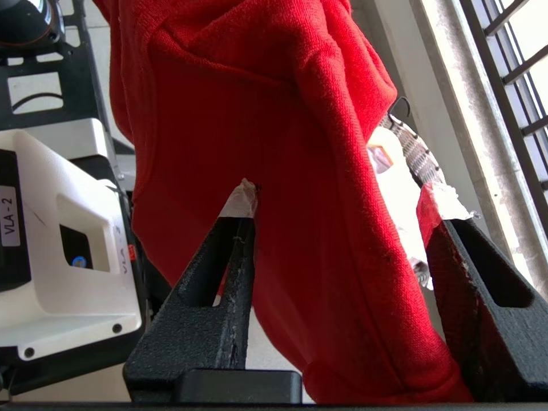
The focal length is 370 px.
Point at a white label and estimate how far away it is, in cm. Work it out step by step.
Position in the image: (7, 192)
Edge pixels: (6, 186), (11, 246)
Size in the image = √((11 - 6)² + (246 - 186)²) = 60 px
Real size ≈ 4.0 cm
Depth = focal length × real size / size in the image = 370 × 4.0 / 60 = 24.7 cm
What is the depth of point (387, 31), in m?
1.118
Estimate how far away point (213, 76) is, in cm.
11.3
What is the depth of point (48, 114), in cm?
48.3
